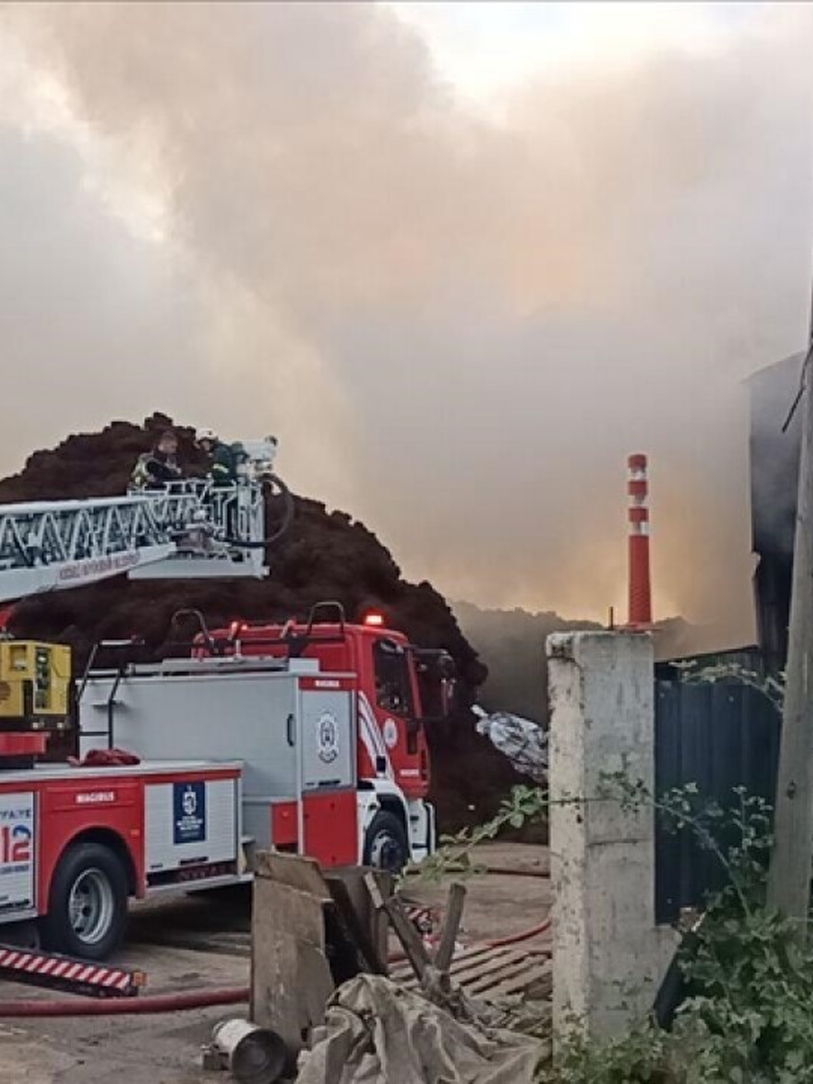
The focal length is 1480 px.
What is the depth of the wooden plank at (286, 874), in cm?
715.2
